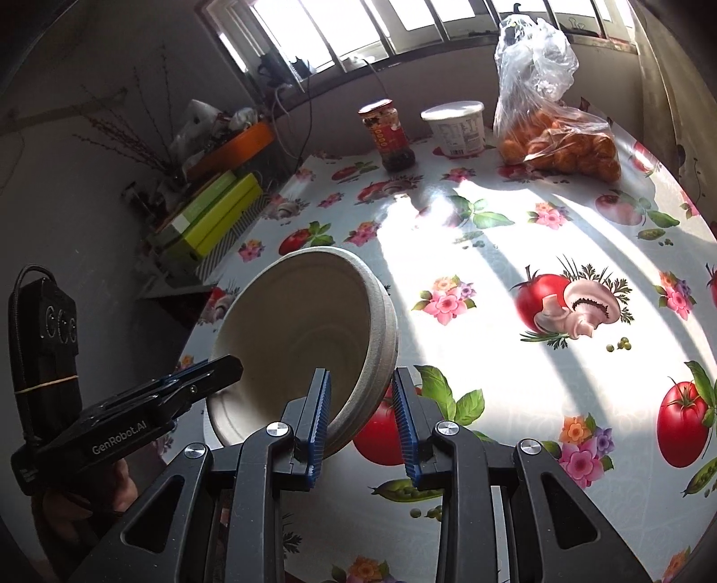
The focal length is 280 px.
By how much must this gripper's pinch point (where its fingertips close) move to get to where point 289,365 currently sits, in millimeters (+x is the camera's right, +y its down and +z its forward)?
(-50, 8, 62)

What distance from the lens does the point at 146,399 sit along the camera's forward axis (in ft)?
0.32

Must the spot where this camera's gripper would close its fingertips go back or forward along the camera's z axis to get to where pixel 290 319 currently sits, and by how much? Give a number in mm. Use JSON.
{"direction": "forward", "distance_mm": 64}

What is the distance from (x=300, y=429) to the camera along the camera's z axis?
0.08 meters

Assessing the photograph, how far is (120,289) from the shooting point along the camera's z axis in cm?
80.9

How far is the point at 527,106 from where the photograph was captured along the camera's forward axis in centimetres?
26.9

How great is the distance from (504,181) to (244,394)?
402 millimetres

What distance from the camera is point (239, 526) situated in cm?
4.0

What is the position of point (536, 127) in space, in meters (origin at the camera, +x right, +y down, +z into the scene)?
(0.263, -0.261, 0.280)

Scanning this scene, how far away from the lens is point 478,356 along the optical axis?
0.652 ft

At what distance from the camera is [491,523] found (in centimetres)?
4.0

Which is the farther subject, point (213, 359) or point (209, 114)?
point (209, 114)

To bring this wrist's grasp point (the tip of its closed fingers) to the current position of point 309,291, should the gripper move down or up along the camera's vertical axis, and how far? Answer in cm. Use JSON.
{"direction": "up", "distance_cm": 4.5}

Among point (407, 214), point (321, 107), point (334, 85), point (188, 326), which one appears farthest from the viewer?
point (188, 326)

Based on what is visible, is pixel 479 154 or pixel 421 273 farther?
pixel 479 154

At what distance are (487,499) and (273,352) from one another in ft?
0.57

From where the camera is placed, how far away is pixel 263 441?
71 mm

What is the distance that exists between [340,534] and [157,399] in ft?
0.51

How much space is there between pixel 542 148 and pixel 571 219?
0.451 ft

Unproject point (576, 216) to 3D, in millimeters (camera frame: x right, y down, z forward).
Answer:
(251, -101, 232)

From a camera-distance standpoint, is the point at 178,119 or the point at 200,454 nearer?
the point at 200,454

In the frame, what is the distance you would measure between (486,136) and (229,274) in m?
0.58

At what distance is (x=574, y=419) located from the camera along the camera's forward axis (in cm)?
13.2

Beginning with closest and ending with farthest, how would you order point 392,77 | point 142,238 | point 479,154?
point 479,154 < point 392,77 < point 142,238

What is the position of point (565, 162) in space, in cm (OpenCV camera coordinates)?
(29.2, -20.0, 26.7)

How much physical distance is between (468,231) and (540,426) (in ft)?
0.73

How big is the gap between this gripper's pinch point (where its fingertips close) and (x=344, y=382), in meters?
0.04
